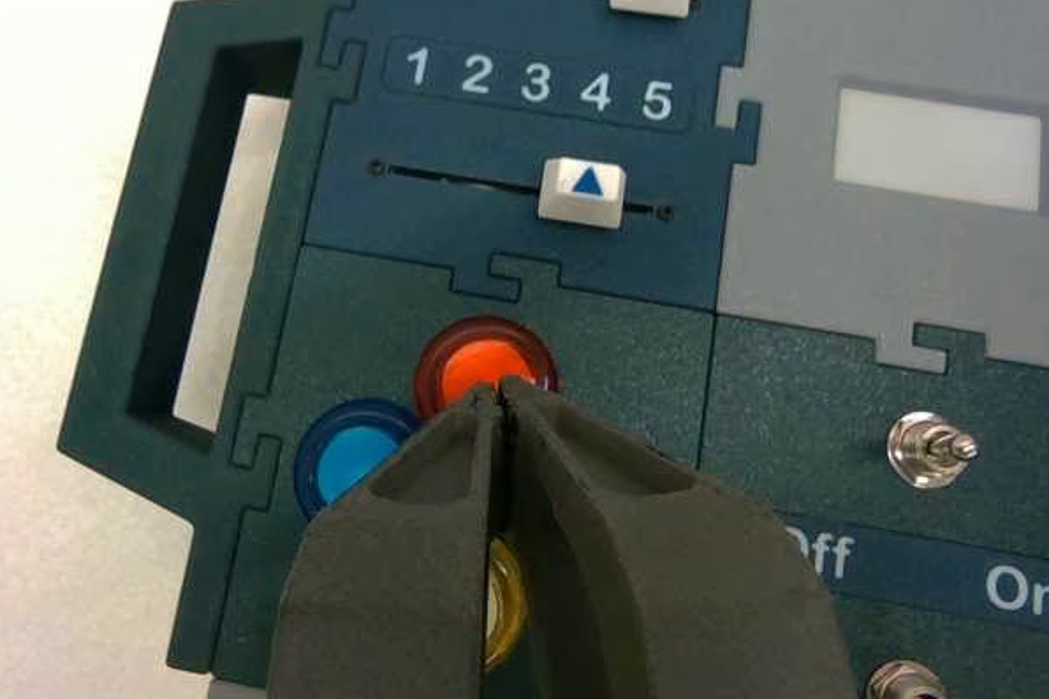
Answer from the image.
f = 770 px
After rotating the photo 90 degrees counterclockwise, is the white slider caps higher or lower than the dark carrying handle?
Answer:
Higher
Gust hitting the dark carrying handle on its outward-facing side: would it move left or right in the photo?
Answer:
Right
